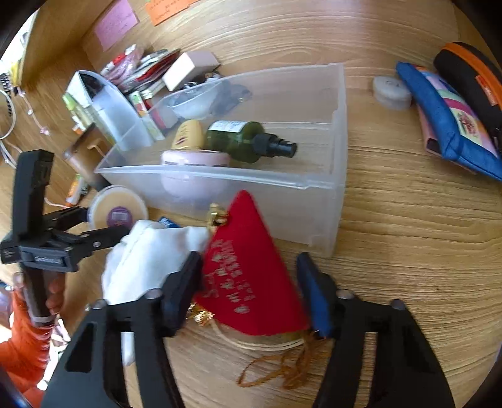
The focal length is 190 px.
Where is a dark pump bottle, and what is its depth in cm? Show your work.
Pixel: (244, 141)
Edge pixels: (247, 162), (256, 121)
Apparent span = sqrt((256 - 247)**2 + (162 - 121)**2) = 42 px
Real span ~ 3.9 cm
Distance from the camera = focal length * real span / apparent span = 190 * 3.9 / 42 = 17.6 cm
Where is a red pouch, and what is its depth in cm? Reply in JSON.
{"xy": [250, 293], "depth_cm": 9.0}
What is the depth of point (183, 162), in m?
0.138
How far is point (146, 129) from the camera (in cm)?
23.5
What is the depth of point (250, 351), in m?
0.102
